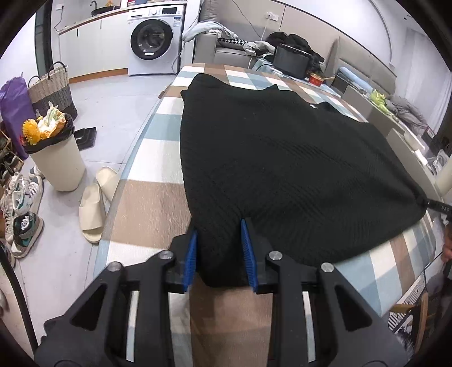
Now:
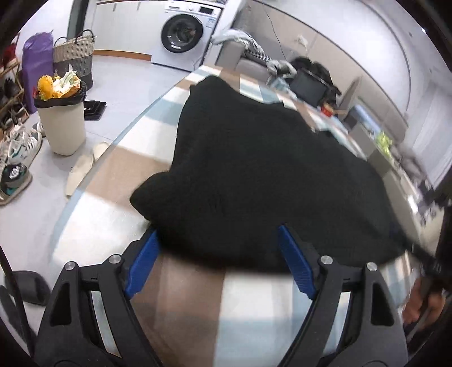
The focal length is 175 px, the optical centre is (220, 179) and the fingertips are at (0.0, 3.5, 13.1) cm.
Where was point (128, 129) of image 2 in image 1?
[132, 157]
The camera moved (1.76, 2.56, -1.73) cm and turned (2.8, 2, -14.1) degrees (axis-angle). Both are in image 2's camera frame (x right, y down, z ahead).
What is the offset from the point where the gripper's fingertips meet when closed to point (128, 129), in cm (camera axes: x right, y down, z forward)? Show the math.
In image 1: (132, 157)
Lens distortion: too large to triangulate
Depth by eye: about 19.6 cm
Right of the camera: about -11.8 cm
Down from the camera: about -6.5 cm
From the fingertips = (right, down, depth) - fingertips = (-11.8, -6.5, 19.6) - (0.0, 3.5, 13.1) = (-11.8, -10.0, 6.5) cm
Would the fingertips close on that exact spot? no
